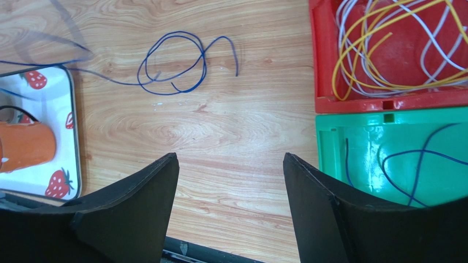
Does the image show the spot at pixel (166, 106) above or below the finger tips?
above

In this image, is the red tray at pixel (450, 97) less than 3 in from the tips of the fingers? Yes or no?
no

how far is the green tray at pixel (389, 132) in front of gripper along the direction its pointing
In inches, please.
2.7

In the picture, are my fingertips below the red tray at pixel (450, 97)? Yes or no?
yes

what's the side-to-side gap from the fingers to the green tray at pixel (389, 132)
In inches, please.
right: 6.4

